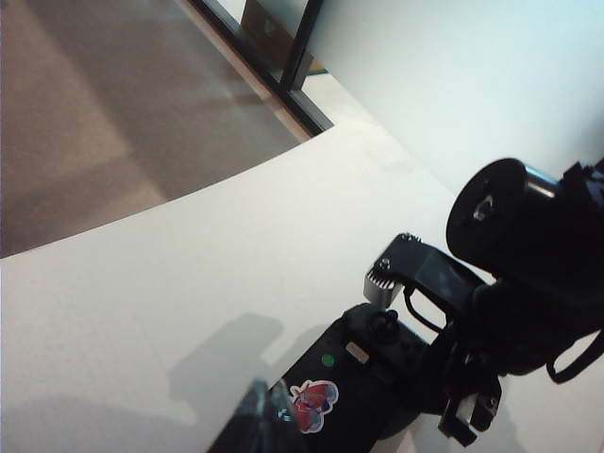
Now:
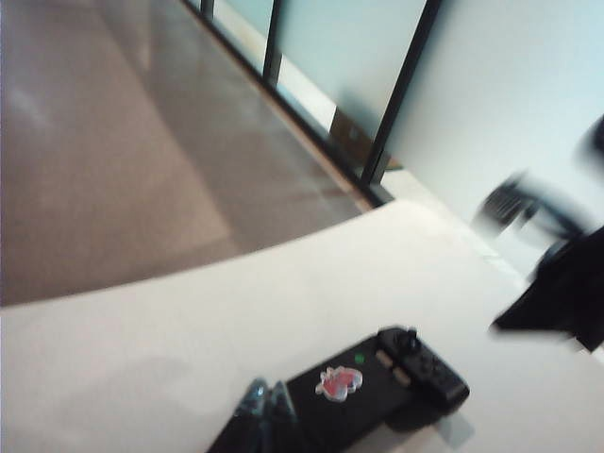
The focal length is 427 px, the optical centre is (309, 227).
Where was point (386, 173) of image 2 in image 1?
[308, 77]
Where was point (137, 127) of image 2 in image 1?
out of view
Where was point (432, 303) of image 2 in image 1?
hidden
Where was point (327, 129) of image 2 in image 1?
[237, 21]
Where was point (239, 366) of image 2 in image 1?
[163, 386]
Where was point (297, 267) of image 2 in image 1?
[232, 225]
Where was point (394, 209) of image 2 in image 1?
[338, 135]
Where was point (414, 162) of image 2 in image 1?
[341, 67]
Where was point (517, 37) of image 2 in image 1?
out of view
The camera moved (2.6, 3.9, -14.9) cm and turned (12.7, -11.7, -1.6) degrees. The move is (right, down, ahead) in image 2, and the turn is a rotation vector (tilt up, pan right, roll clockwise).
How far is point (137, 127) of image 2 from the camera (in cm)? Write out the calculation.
Match in image 1: out of view, so can't triangulate
Estimated depth: about 207.9 cm
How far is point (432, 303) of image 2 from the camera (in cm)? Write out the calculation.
Match in image 1: hidden, so can't triangulate
Estimated depth: about 58.8 cm
